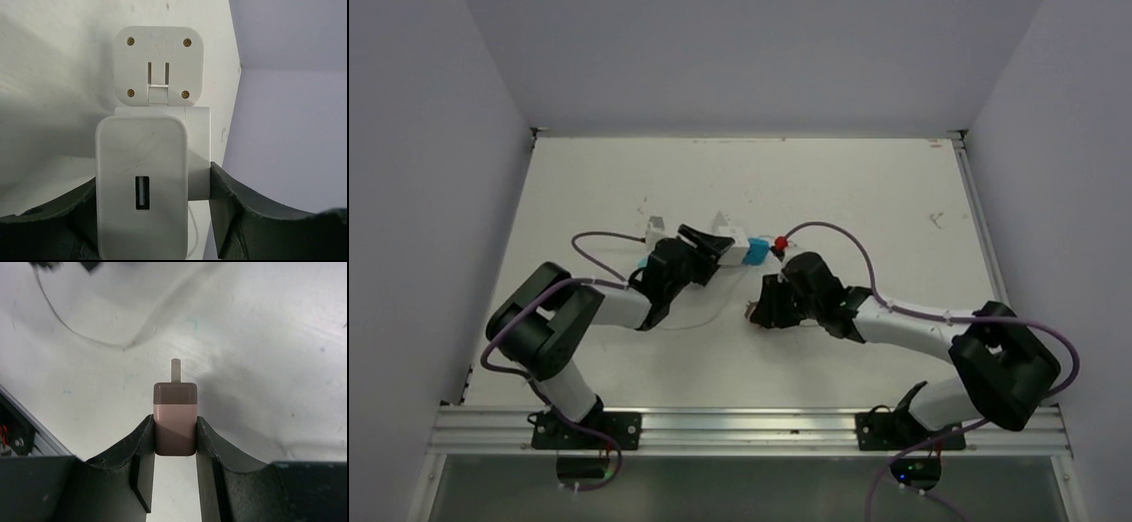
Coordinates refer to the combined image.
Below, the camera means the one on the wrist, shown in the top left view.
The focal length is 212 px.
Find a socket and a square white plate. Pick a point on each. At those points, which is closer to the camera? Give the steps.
Socket: pixel (143, 189), depth ≈ 8.3 cm
Square white plate: pixel (159, 67), depth ≈ 13.9 cm
Compare the depths: 8.3 < 13.9
Closer to the camera: socket
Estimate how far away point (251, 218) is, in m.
0.067
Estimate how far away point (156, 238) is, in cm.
8.4
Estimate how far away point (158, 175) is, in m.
0.083
